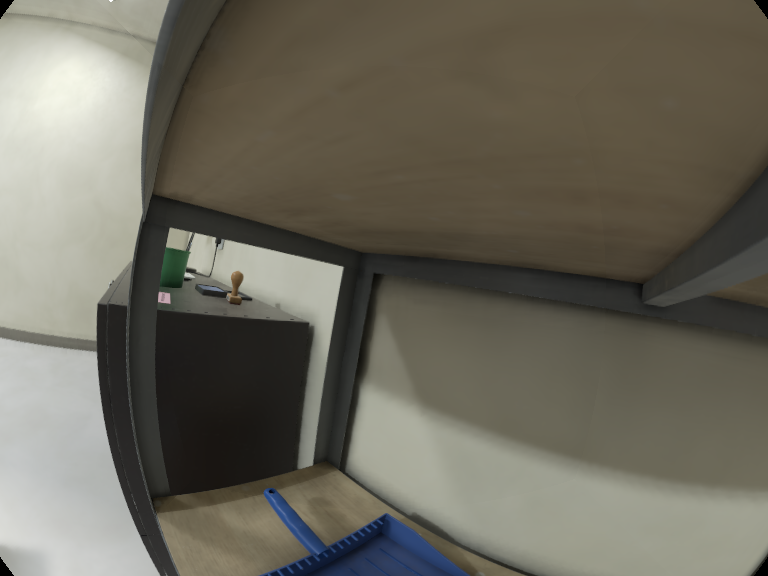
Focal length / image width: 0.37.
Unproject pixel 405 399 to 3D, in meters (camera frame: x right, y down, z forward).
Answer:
(0.034, 0.176, 0.422)

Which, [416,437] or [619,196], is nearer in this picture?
[619,196]

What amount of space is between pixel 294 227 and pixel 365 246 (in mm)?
112

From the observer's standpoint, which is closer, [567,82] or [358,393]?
[567,82]

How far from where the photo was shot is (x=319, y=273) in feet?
1.98

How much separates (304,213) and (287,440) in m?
0.55

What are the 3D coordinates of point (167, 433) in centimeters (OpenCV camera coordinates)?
(-39.1, 26.2, 35.6)

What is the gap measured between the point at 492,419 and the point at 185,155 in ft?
1.37

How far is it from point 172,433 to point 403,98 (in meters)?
0.58

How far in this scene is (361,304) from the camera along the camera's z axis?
0.49 meters

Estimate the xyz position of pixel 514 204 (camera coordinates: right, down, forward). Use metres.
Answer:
(0.070, -0.045, 0.135)

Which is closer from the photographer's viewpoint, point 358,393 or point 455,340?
point 455,340

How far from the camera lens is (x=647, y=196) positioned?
0.08 meters

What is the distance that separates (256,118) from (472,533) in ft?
1.72

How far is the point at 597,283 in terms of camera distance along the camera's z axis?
25.3cm

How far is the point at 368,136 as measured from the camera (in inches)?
3.90

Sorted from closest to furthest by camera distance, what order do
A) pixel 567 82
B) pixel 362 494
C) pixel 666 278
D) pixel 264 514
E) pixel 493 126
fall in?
pixel 567 82 < pixel 493 126 < pixel 666 278 < pixel 264 514 < pixel 362 494

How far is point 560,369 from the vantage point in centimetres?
28.3

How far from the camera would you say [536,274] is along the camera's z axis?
0.30m

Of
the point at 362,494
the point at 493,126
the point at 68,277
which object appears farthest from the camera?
the point at 68,277

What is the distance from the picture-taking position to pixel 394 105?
2.99 inches

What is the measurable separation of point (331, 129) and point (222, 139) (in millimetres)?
61

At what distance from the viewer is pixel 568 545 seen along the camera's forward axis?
208 mm
